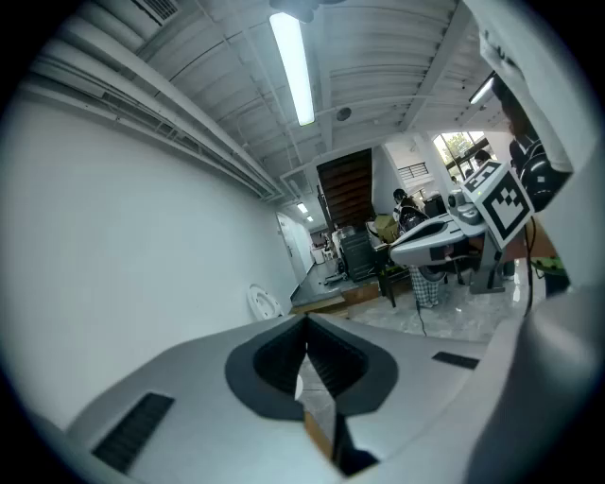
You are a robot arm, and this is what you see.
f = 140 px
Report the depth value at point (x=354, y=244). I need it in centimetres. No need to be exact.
251

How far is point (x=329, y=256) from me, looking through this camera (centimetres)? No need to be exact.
441

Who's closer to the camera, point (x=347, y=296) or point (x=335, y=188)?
point (x=347, y=296)

